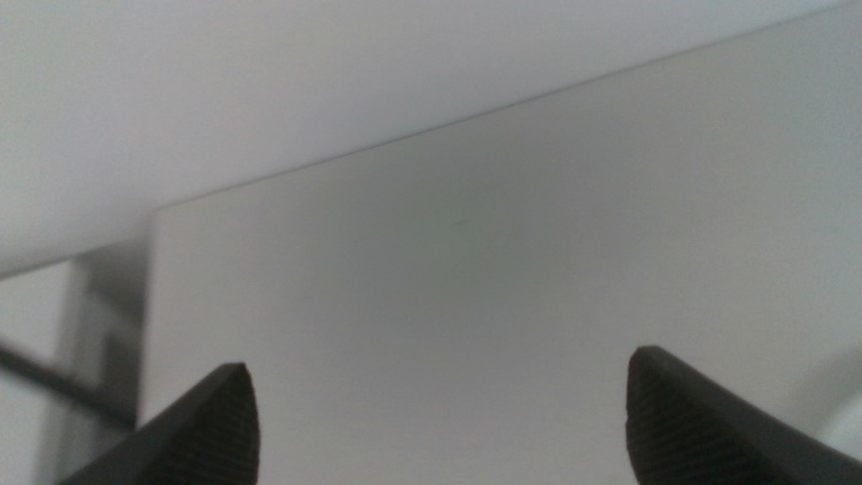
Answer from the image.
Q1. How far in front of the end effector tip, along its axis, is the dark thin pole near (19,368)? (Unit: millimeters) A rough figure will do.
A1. 235 mm

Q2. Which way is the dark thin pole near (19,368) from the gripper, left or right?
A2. Left

